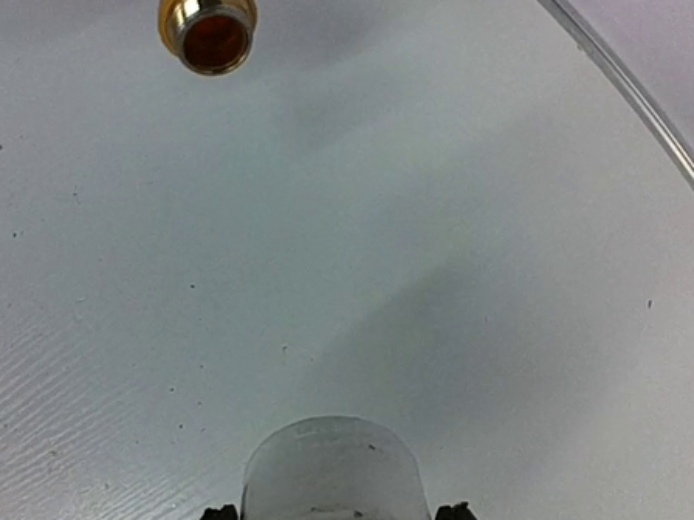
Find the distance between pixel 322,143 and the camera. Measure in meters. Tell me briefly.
The depth is 0.29 m.
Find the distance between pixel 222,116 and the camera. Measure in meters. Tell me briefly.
The depth is 0.28 m.
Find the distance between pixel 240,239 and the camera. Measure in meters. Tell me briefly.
The depth is 0.27 m.
